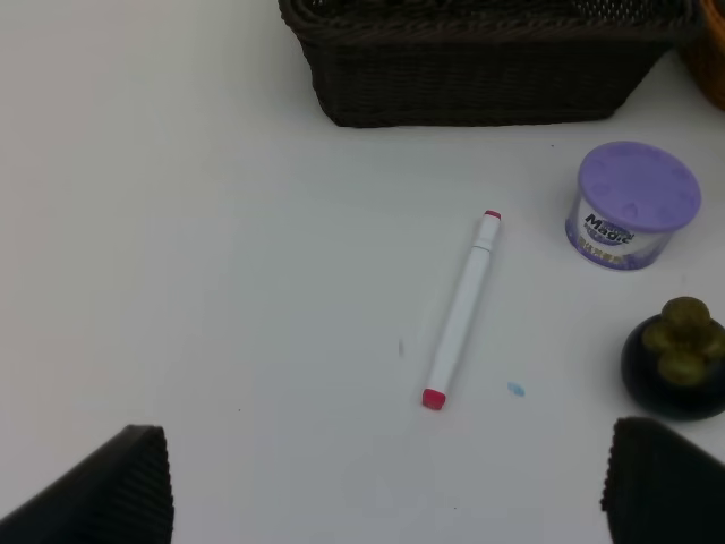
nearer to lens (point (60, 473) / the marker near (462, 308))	point (60, 473)
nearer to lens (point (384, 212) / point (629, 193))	point (629, 193)
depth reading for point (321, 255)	59 centimeters
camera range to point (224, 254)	59 centimeters
